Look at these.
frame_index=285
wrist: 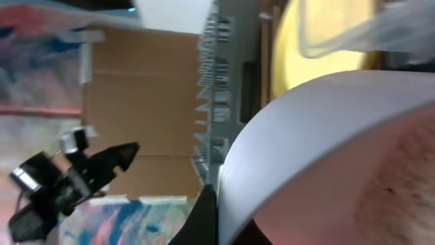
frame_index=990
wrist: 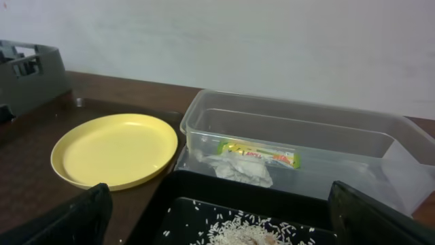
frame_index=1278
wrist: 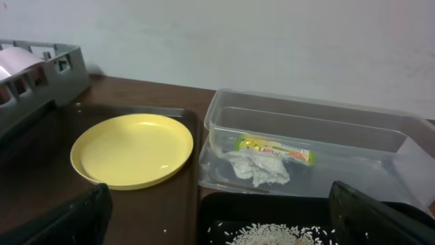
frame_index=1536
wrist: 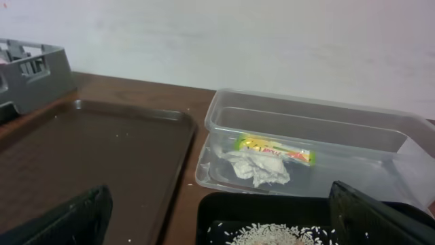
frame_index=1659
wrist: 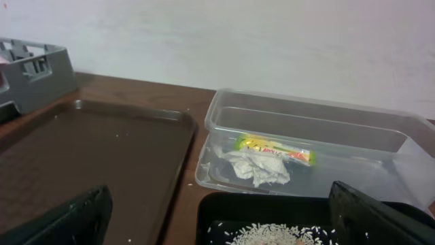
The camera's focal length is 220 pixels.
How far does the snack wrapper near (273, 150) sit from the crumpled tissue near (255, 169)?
5.6 centimetres.
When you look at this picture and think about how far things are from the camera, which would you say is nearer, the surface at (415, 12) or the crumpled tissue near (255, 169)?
The crumpled tissue near (255, 169).
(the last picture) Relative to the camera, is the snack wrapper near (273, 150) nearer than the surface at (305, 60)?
Yes.
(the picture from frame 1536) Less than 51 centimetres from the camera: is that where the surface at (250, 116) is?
Yes.
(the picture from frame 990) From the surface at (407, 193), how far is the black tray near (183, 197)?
30.2 centimetres.
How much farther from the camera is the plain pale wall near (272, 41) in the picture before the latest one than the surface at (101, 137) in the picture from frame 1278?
14.0 centimetres.
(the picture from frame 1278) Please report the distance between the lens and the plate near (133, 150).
36.9 centimetres.
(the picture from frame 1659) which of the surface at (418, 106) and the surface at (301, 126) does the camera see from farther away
The surface at (418, 106).
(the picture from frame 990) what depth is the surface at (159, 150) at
36.8 centimetres.
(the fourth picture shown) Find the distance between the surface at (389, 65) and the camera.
51.2 centimetres.
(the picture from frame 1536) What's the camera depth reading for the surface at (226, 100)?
35.9 centimetres.
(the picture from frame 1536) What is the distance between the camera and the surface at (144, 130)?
42.6 centimetres.
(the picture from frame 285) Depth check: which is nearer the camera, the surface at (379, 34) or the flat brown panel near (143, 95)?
The surface at (379, 34).
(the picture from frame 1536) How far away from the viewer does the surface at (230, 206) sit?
28.2 centimetres.
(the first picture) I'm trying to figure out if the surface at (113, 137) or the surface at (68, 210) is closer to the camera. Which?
The surface at (68, 210).
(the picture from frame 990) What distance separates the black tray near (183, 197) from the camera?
29.4 centimetres.
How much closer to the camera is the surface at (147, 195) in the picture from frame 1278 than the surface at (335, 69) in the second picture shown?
24.2 centimetres.
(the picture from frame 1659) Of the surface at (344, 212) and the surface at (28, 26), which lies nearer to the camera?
The surface at (344, 212).
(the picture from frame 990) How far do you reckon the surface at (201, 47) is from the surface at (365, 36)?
38.1 centimetres.
